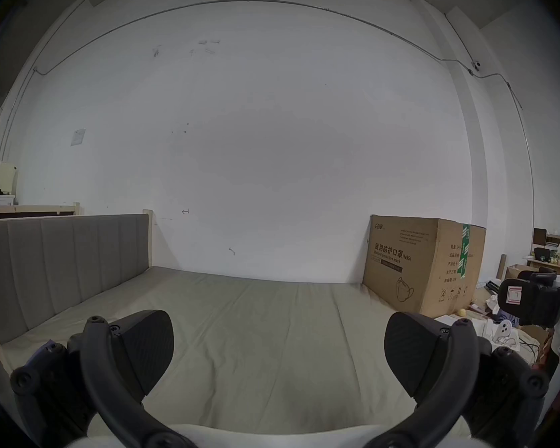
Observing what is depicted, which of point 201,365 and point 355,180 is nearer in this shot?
point 201,365

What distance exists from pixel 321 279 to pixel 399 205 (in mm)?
813

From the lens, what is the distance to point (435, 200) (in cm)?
128.2

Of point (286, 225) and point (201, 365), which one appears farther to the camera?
point (286, 225)

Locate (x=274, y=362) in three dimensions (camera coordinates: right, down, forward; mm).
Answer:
(-16, 402, 458)

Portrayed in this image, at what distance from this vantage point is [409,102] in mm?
1201

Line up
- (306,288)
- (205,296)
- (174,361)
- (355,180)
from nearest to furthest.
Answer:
(174,361) < (205,296) < (306,288) < (355,180)

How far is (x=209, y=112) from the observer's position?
3.633ft

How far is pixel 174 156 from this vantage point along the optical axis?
1105mm

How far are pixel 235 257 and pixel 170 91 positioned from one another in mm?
1348

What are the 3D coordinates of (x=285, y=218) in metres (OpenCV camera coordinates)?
(0.032, -0.037, 1.197)

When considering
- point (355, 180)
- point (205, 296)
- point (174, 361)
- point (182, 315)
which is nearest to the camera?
point (174, 361)

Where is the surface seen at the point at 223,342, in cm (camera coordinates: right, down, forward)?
(-18.1, 38.3, 51.7)

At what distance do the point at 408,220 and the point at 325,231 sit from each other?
53.5cm

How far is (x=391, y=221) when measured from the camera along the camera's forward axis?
3.291 feet

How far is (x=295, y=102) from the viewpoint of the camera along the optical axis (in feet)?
3.779

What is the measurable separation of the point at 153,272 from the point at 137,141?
959mm

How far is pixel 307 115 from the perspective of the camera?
116.5 cm

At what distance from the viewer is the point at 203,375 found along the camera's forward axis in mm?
360

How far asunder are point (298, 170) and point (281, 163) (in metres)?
0.118

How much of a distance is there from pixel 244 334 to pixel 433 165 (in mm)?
1848

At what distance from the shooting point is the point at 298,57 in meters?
1.126

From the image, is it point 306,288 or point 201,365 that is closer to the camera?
point 201,365
